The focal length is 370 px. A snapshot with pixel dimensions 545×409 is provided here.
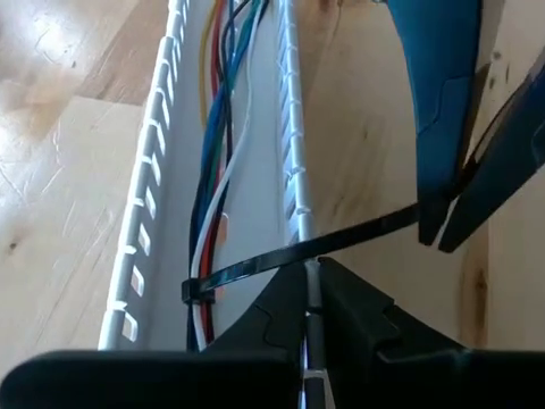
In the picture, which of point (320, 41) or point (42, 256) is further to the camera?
point (320, 41)

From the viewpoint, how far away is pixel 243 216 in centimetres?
15.7

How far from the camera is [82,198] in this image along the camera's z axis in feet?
0.586

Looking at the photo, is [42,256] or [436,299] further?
[42,256]

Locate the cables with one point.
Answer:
[216, 170]

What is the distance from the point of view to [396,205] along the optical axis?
16.3 centimetres

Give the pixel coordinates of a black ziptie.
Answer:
[317, 241]

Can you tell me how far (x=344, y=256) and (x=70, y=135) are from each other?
15.8 cm

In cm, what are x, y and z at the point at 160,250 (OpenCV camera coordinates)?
(-4.7, 1.9, 15.4)

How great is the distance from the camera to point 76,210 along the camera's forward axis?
17.6cm

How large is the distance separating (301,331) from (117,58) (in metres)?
0.223

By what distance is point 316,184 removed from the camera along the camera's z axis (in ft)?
0.561

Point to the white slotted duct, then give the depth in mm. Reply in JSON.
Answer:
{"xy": [152, 181], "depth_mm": 167}

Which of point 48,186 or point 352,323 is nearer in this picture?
point 352,323

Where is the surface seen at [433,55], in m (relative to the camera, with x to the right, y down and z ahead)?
(0.035, -0.033, 0.081)

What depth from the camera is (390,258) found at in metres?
0.151

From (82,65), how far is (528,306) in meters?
0.264

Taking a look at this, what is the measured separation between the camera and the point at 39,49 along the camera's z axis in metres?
0.239

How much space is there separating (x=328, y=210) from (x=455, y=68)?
9.1 cm

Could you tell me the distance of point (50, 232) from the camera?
17.1 cm
